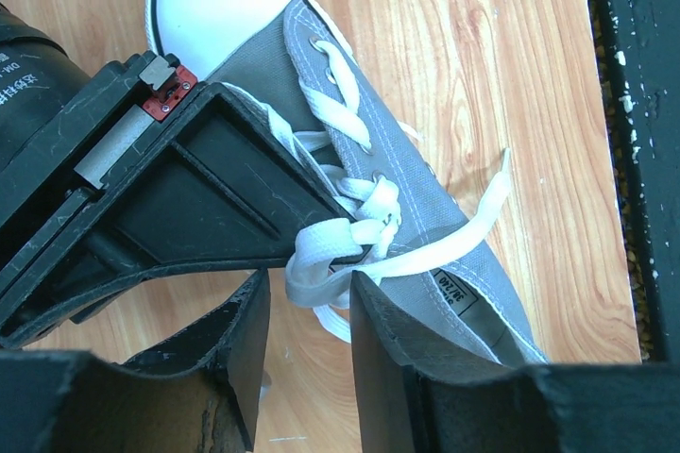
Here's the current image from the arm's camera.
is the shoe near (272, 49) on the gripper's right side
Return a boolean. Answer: False
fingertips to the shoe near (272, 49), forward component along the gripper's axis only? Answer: About 90 mm.
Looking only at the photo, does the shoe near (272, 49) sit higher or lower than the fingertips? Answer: Higher.
